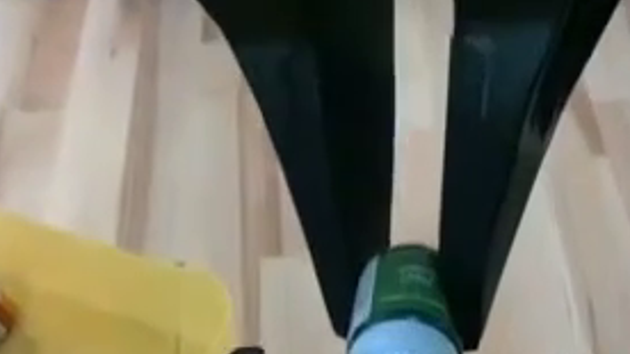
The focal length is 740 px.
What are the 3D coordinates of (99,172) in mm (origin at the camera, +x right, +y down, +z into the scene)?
(-137, -2, 478)

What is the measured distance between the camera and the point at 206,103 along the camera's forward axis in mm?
510

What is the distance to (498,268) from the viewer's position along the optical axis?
0.123 metres

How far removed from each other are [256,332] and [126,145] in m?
0.164

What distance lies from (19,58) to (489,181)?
19.59 inches

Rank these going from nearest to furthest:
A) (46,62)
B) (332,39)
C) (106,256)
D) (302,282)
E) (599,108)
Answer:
(332,39) → (106,256) → (302,282) → (599,108) → (46,62)

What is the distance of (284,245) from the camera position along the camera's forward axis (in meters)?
0.437

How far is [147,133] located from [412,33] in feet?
0.656

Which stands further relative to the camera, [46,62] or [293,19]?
[46,62]

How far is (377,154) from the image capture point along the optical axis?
14.7cm

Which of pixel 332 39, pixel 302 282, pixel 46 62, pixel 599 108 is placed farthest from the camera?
pixel 46 62

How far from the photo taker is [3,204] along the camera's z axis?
466mm

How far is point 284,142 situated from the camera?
131 mm

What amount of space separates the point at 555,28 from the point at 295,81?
1.71 inches

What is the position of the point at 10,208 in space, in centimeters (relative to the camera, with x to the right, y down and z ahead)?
(-18.8, 2.1, 46.3)

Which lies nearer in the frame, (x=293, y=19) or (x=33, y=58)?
(x=293, y=19)

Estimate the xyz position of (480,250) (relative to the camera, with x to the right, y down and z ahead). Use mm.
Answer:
(27, 12, 118)

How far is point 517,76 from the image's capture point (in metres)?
0.111

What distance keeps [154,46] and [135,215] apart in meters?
0.146

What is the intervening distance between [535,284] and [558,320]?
0.025 metres

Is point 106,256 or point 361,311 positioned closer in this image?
point 361,311

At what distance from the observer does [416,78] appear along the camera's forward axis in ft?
1.688

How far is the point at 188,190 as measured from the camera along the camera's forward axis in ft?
1.527
